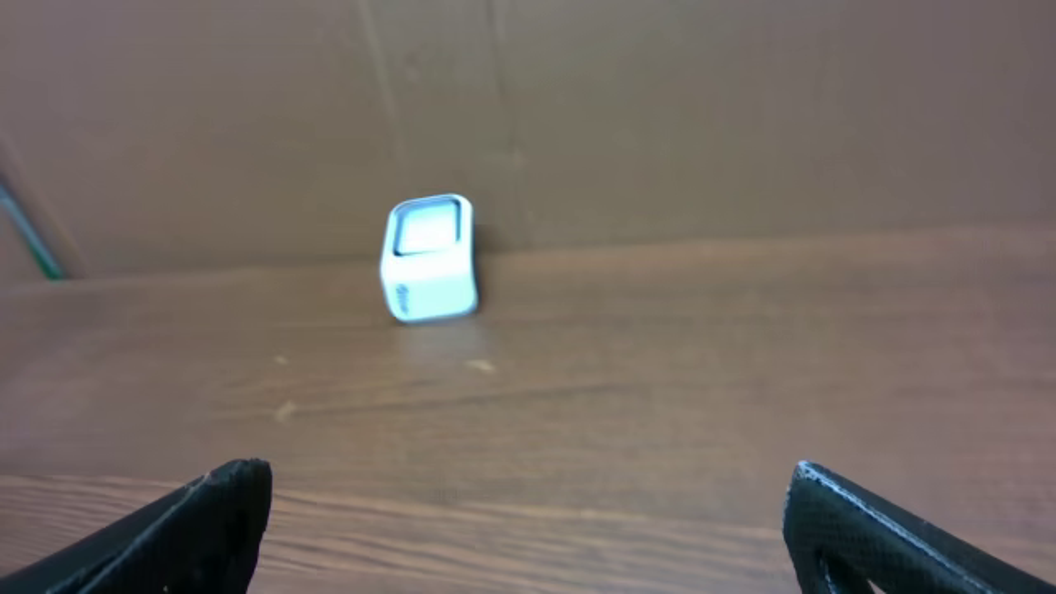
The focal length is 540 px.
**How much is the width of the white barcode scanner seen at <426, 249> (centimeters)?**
Approximately 9.2 cm.

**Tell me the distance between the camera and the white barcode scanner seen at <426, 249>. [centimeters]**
About 54.0 cm.

